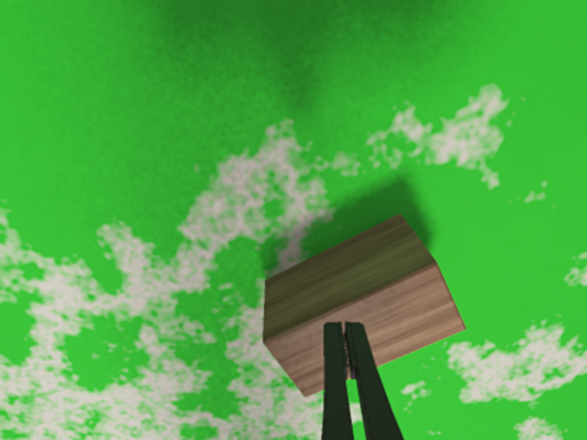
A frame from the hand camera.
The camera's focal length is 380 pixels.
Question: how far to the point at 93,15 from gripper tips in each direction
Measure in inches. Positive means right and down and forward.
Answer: [-3.7, -3.2, +3.6]

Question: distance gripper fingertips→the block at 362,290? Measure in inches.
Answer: 2.2

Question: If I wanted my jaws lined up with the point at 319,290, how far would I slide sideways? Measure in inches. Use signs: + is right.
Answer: -0.1

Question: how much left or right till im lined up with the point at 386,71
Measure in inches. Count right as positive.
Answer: +1.0

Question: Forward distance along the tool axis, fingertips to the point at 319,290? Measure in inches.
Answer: 2.4

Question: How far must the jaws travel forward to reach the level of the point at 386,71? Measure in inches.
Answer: 3.8

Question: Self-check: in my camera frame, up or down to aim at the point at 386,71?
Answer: up

